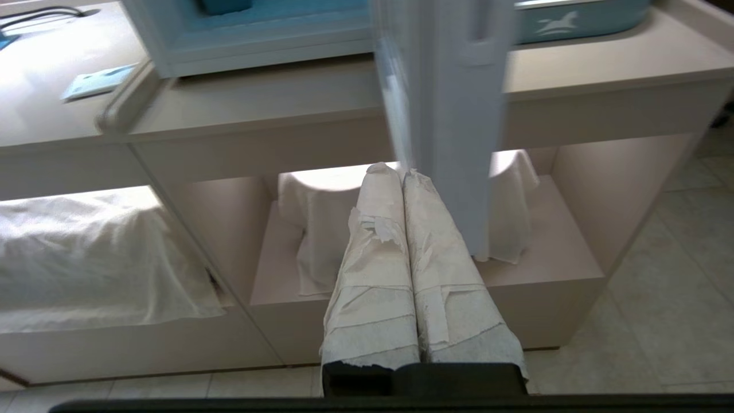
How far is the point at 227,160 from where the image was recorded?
551mm

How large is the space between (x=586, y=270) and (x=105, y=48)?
44.14 inches

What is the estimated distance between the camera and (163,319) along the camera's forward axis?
87.9 cm

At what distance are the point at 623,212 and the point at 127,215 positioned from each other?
41.03 inches

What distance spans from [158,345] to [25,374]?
1.615ft

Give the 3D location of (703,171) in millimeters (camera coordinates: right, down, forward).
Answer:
(1353, -140, 1503)

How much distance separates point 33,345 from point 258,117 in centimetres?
100.0

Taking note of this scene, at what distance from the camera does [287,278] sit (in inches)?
35.72

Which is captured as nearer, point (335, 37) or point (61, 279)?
point (335, 37)

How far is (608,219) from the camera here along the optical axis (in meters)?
0.789

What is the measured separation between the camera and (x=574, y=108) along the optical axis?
502 millimetres

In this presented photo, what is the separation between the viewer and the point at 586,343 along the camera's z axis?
1110 mm

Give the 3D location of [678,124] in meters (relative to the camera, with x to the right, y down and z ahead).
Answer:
(0.443, -0.117, 0.532)

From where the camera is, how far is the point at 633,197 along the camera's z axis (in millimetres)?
700

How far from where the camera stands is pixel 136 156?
0.548 m

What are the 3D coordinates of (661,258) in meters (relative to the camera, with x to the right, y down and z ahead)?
(1.005, 0.180, 1.274)

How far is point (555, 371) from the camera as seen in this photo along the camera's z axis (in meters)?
1.068

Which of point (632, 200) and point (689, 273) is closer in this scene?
point (632, 200)

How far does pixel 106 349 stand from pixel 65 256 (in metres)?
0.312

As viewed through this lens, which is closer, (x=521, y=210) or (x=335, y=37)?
(x=335, y=37)

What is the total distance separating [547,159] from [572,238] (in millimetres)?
243

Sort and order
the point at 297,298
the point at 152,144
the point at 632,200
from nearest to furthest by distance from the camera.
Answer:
the point at 152,144, the point at 632,200, the point at 297,298

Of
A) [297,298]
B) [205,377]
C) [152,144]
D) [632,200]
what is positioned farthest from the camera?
[205,377]
